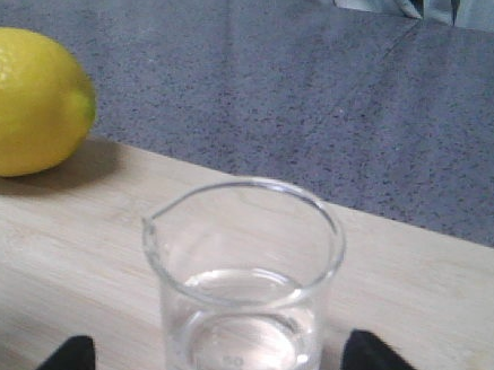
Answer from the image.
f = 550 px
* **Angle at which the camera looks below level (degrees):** 31
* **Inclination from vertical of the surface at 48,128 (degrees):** 3
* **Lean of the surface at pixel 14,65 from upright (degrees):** 56
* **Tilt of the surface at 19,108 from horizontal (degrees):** 73
